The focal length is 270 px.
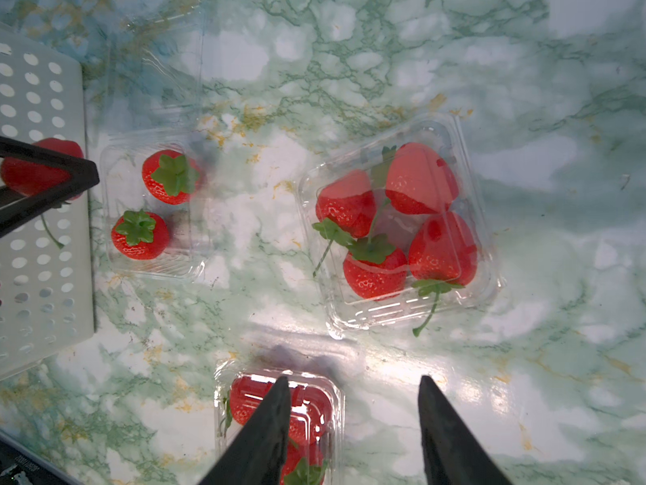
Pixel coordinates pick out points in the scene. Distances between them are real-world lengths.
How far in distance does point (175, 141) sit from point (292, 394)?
0.220m

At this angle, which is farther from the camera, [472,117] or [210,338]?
[210,338]

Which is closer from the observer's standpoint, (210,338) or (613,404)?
(613,404)

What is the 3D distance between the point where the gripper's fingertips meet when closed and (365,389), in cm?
12.2

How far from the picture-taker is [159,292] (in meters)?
0.281

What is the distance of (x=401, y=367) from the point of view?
191 millimetres

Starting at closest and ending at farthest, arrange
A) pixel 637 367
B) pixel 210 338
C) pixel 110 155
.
pixel 637 367 < pixel 210 338 < pixel 110 155

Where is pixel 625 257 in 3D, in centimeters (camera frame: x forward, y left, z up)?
(13.8, -17.1, -0.8)

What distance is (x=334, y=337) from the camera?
0.684 feet

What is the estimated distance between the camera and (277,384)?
89 millimetres

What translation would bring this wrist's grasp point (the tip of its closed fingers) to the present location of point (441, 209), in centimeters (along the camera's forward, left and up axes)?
(5.3, -5.9, 6.6)

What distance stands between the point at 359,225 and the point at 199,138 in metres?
0.167

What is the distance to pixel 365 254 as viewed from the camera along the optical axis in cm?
15.8

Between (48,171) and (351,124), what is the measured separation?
20.1cm

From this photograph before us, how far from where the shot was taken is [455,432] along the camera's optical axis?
0.067m

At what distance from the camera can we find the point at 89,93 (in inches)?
11.32

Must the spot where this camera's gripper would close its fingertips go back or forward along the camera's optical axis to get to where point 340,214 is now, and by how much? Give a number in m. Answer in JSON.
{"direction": "forward", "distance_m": 0.063}

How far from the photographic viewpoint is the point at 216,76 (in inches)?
8.93

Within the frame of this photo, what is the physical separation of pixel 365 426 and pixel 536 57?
0.836 feet

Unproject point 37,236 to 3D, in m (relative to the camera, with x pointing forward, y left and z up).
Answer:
(0.258, 0.246, 0.005)

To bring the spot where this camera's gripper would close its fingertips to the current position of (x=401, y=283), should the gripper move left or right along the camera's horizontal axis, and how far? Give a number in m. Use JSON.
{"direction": "right", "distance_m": 0.039}

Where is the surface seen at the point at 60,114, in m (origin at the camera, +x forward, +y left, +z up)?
(0.264, 0.235, 0.107)

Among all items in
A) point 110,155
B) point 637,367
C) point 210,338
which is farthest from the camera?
point 110,155

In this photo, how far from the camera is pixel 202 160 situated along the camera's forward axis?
0.787 ft

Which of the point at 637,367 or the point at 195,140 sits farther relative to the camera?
the point at 195,140

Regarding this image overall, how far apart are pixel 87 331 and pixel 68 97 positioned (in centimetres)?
21.3

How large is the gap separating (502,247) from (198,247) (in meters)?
0.241
